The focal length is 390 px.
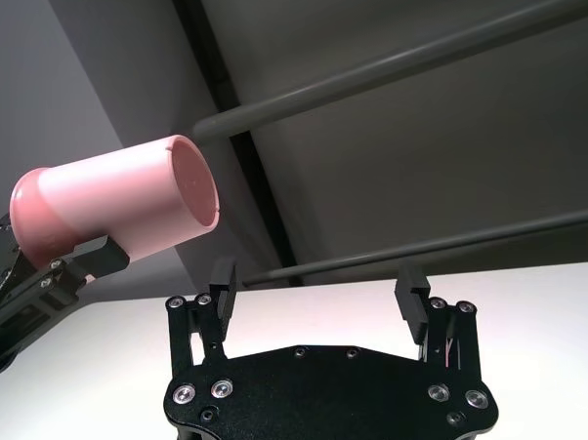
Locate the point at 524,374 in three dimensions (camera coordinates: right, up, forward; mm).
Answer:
(183, -123, 304)

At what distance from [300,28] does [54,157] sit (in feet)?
1.802

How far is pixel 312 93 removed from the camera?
0.659m

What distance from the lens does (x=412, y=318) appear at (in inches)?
5.86

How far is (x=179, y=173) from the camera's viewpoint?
18.7 cm

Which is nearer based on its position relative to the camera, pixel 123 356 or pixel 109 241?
pixel 109 241

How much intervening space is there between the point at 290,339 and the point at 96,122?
0.471 meters

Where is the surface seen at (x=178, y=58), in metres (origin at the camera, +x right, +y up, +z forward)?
(-0.256, 0.358, 0.846)

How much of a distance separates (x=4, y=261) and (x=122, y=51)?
612 mm

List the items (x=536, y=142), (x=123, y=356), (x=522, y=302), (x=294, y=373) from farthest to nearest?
(x=536, y=142) → (x=123, y=356) → (x=522, y=302) → (x=294, y=373)

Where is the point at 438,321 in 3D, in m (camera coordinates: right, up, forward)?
(0.052, -0.037, 0.139)

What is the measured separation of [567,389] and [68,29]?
0.748 meters

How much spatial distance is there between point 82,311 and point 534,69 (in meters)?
0.987

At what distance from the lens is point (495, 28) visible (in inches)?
21.71

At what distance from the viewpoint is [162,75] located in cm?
77.6

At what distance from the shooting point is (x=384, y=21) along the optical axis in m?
0.776

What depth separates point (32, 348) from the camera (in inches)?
25.87

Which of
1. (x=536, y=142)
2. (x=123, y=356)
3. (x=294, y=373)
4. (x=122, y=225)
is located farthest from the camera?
(x=536, y=142)

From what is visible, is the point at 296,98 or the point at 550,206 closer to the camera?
the point at 296,98

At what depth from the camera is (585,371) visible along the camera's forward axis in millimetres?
288

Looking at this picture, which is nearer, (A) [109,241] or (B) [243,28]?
(A) [109,241]

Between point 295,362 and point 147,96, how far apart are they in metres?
0.717

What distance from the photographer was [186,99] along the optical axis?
83.7 cm
